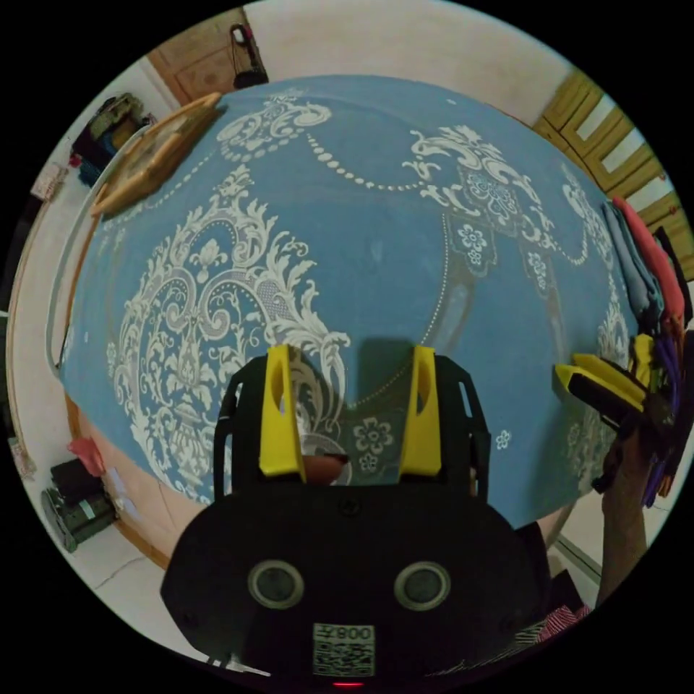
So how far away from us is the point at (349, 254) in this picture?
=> The distance from the camera to the point at (349, 254) is 28.0 cm.
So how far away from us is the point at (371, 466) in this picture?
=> The distance from the camera to the point at (371, 466) is 26.5 cm.
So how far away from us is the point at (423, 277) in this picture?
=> The distance from the camera to the point at (423, 277) is 27.6 cm.
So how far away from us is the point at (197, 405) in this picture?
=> The distance from the camera to the point at (197, 405) is 27.1 cm.
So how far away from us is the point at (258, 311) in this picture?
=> The distance from the camera to the point at (258, 311) is 28.0 cm.
